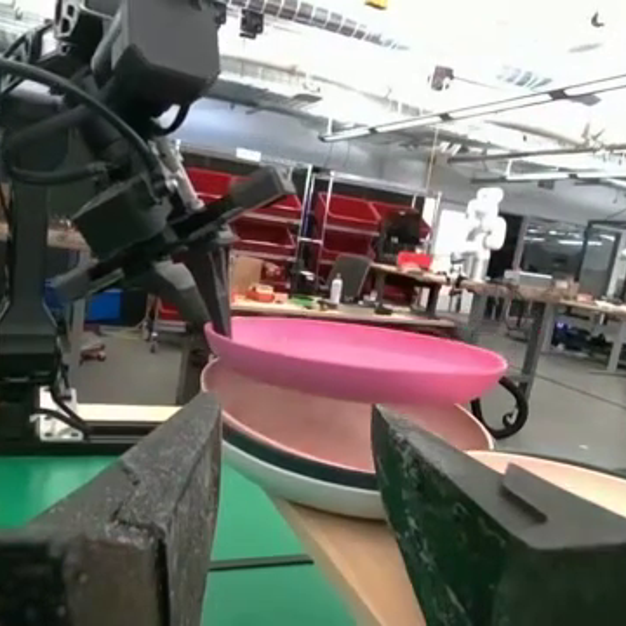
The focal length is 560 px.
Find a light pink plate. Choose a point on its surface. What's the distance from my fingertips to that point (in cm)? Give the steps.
Where the fingertips would meet: at (289, 410), depth ≈ 10.9 cm
Light pink plate: at (407, 355), depth ≈ 41.7 cm
Ahead = object depth − fingertip depth = 41.7 − 10.9 = 30.8 cm
Right of the fingertips ≈ 11.8 cm
Down from the fingertips ≈ 1.2 cm
Total distance = √(ahead² + right² + down²) = √(30.8² + 11.8² + 1.2²) = 33.0 cm
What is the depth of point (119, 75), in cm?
33.3
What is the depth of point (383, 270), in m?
3.675
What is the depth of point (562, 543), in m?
0.054
